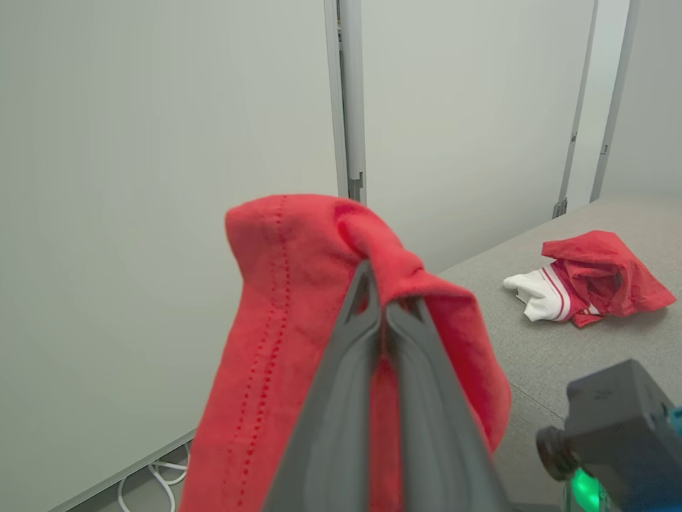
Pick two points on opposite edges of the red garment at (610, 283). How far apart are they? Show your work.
Physical span ≈ 12.3 cm
Edges: (598, 230), (618, 315)
Apparent span = √((618 − 598)² + (315 − 230)²) = 87 px
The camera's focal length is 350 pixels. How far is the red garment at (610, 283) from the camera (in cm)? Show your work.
Distance = focal length × physical span ÷ apparent span = 350 × 12.3 ÷ 87 = 49.5 cm
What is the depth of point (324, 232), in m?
0.097
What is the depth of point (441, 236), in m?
1.017
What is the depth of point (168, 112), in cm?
49.2
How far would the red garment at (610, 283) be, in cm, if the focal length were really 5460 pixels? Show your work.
Distance = focal length × physical span ÷ apparent span = 5460 × 12.3 ÷ 87 = 771.9 cm
